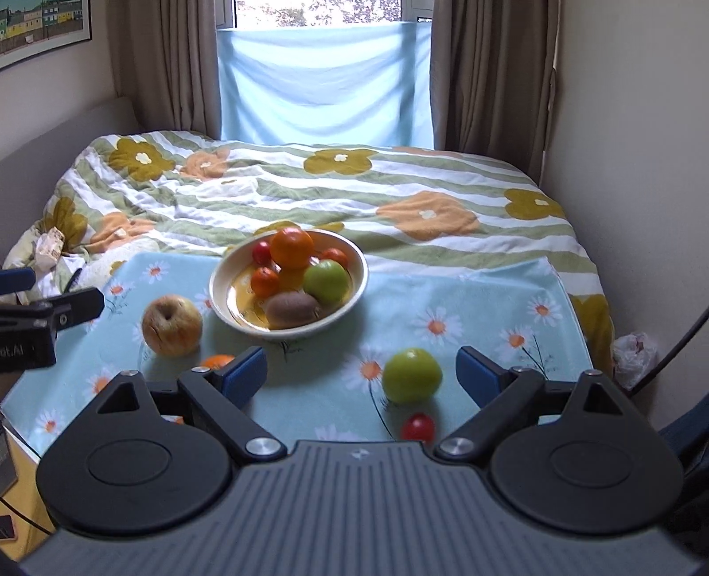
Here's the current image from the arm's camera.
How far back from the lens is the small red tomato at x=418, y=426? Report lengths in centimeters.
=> 25.9 centimeters from the camera.
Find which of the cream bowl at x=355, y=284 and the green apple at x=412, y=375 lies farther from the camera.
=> The cream bowl lies farther out.
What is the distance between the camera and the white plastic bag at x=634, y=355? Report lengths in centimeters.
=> Maybe 59.8 centimeters.
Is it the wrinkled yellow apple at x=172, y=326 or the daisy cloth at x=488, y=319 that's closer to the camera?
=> The wrinkled yellow apple, by the look of it.
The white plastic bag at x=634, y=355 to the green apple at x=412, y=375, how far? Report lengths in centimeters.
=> ~73.2 centimeters
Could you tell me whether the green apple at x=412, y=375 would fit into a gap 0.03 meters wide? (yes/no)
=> No
